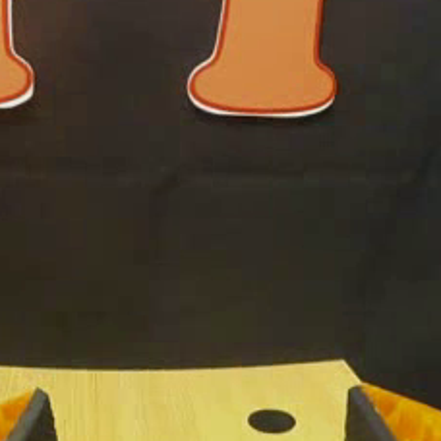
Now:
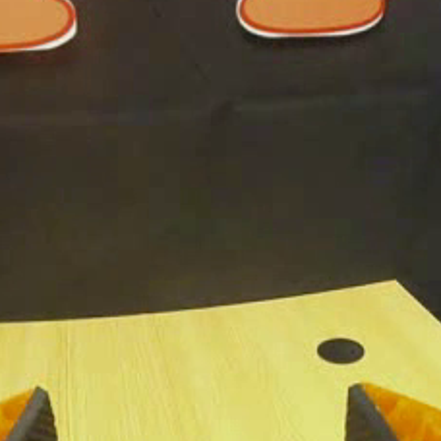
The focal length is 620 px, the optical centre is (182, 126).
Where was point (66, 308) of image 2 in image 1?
[7, 355]
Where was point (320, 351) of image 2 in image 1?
[251, 420]
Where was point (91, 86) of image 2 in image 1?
[46, 145]
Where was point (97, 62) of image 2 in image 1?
[52, 124]
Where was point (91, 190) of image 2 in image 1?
[38, 244]
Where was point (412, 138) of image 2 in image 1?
[361, 218]
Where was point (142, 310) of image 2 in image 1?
[80, 365]
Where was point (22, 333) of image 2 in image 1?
out of view
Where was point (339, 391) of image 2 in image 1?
out of view
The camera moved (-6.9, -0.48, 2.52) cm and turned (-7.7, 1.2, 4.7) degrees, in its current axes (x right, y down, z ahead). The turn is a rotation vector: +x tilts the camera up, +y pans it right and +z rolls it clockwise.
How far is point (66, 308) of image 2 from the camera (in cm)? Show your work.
Same point in image 1: (7, 355)
Lens distortion: too large to triangulate
Depth by eye ≈ 69.8 cm
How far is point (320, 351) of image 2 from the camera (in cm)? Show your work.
Same point in image 1: (251, 420)
Lens distortion: too large to triangulate
Depth by eye ≈ 63.3 cm
